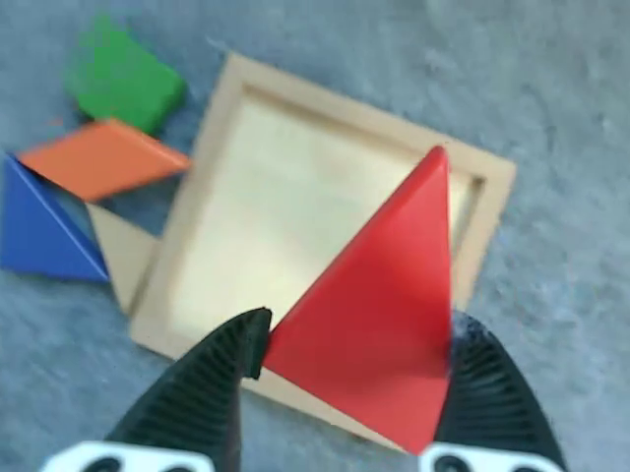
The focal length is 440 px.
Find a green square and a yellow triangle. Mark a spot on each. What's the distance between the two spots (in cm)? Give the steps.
Green square: at (116, 81), depth ≈ 17.7 cm
Yellow triangle: at (128, 246), depth ≈ 18.0 cm
Offset in the image plane ≈ 6.6 cm
Depth offset = 18.0 - 17.7 = 0.3 cm
Distance = √(offset in the image plane² + depth offset²) = √(6.6² + 0.3²) = 6.6 cm
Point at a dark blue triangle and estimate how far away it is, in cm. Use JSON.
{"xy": [44, 243], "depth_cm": 18.0}
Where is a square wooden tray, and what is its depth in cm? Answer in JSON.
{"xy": [296, 162], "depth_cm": 18.2}
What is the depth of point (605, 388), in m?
0.179
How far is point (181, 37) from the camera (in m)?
0.185
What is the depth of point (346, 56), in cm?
18.3
